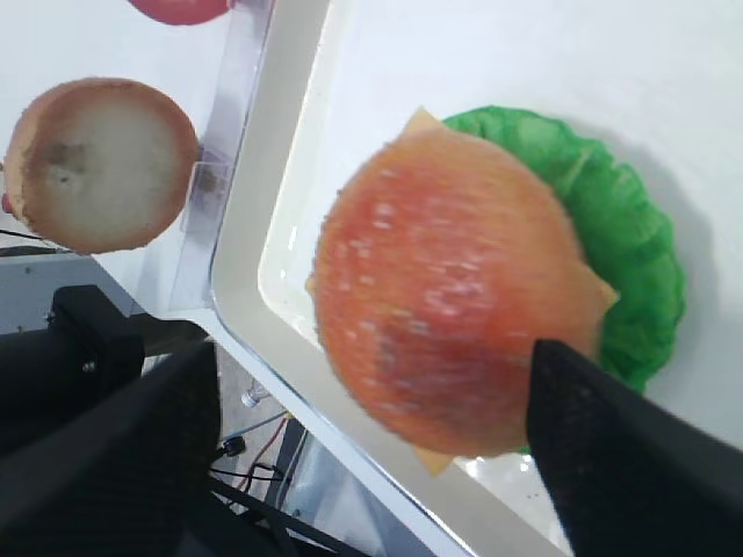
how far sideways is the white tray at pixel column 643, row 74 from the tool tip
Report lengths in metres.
right by 0.088
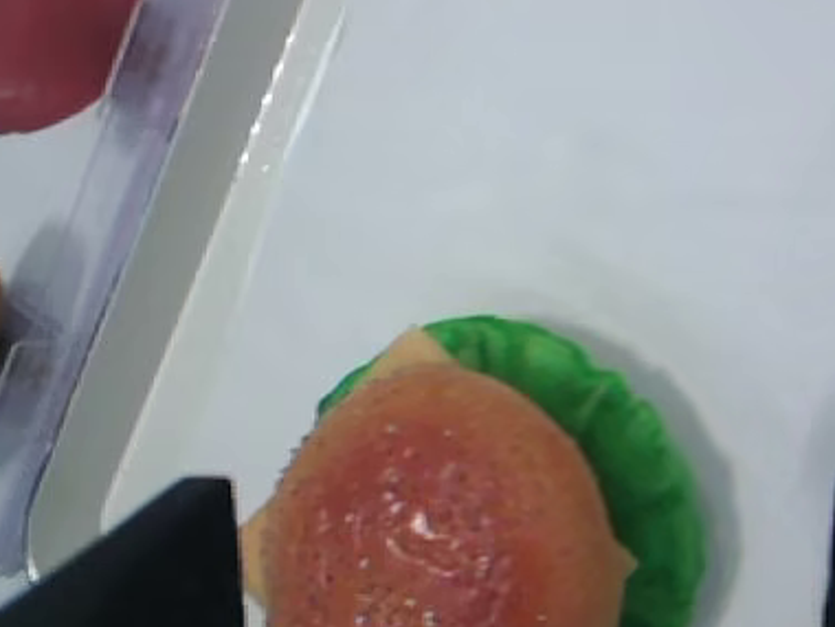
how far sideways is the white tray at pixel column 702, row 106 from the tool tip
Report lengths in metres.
right by 0.047
